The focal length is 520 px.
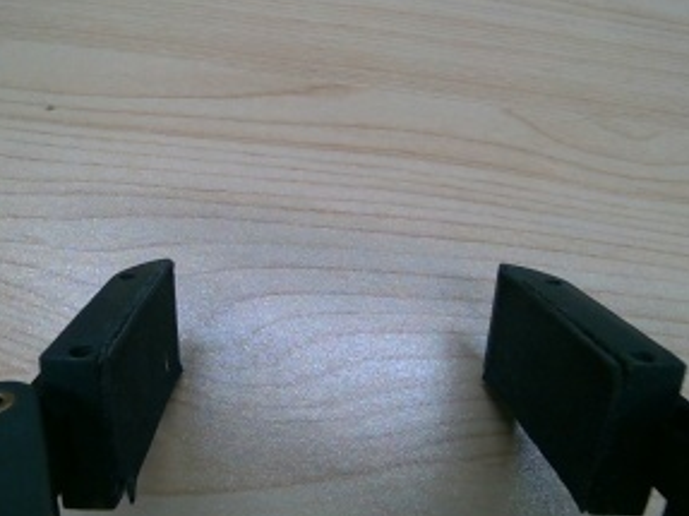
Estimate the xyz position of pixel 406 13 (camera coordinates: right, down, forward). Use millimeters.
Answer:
(20, -78, 170)

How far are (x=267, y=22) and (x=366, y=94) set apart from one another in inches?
1.69

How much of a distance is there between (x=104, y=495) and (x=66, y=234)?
0.073 meters

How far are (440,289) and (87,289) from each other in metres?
0.079

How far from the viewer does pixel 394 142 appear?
14.1cm

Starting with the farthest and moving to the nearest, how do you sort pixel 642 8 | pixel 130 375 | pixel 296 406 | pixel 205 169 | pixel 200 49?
pixel 642 8, pixel 200 49, pixel 205 169, pixel 296 406, pixel 130 375

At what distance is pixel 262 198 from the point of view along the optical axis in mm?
127

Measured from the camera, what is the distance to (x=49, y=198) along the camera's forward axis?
12.1 centimetres

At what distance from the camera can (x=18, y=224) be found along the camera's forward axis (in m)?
0.117

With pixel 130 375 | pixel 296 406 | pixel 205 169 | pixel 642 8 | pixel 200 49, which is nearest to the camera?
pixel 130 375

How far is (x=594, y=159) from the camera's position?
5.70 inches

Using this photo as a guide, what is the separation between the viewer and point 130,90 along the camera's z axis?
143 mm

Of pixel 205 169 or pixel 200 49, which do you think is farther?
pixel 200 49

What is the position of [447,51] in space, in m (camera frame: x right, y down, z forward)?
(0.031, -0.062, 0.162)

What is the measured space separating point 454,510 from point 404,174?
0.078m

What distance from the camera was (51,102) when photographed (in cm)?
13.8

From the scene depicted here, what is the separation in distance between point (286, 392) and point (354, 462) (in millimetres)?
18

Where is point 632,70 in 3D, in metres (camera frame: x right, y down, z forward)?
(0.085, -0.056, 0.165)

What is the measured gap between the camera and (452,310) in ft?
0.385

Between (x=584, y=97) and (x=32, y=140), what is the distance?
0.504ft

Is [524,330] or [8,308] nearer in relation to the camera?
[524,330]

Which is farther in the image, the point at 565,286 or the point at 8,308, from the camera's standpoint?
the point at 8,308

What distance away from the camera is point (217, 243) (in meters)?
0.120
